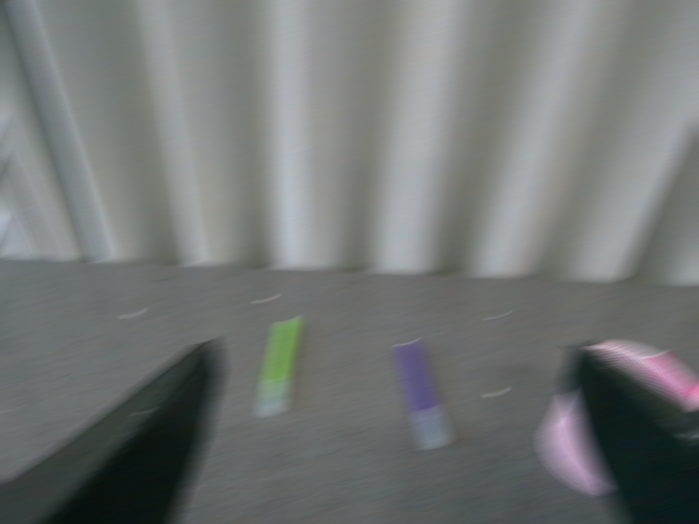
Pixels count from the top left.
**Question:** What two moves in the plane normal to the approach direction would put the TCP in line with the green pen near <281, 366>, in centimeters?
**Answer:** 8.1 left, 25.7 down

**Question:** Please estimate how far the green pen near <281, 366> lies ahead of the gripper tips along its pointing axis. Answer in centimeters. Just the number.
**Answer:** 27.6

